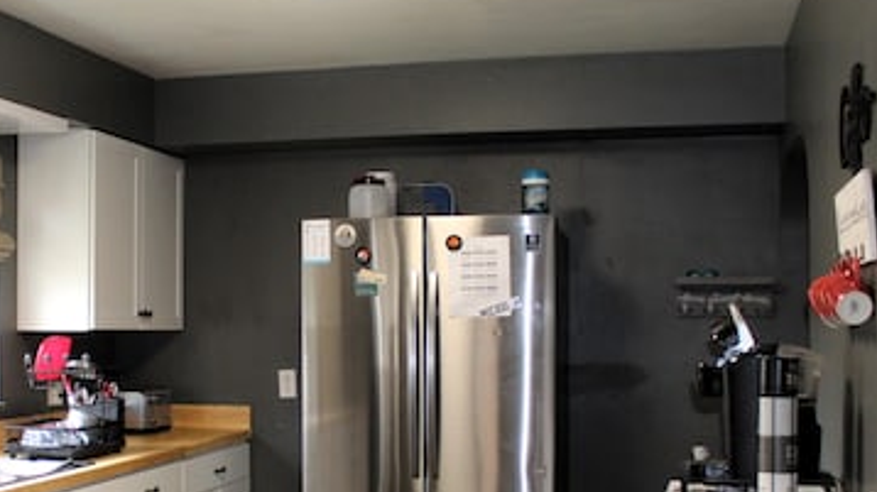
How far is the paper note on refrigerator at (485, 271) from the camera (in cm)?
428.9
